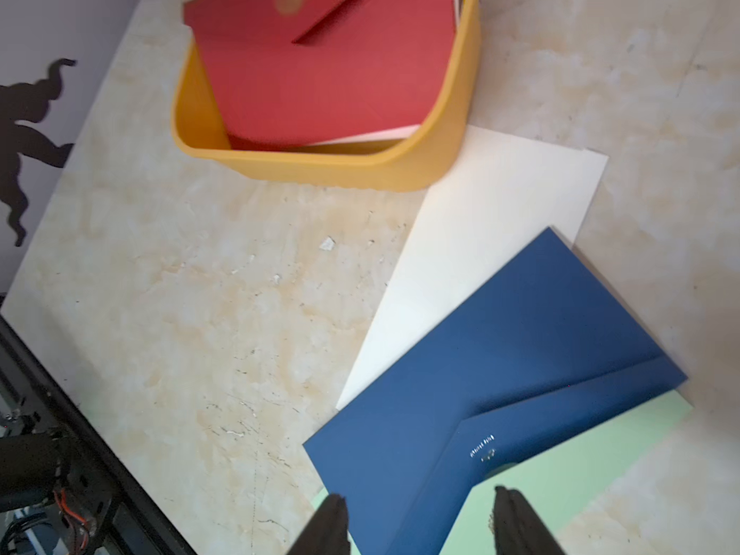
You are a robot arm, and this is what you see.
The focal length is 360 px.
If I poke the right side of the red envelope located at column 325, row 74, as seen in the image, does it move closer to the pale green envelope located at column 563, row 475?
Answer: No
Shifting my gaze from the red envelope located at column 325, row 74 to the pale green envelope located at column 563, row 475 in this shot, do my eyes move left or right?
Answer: Right
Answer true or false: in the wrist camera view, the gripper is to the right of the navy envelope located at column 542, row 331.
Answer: False
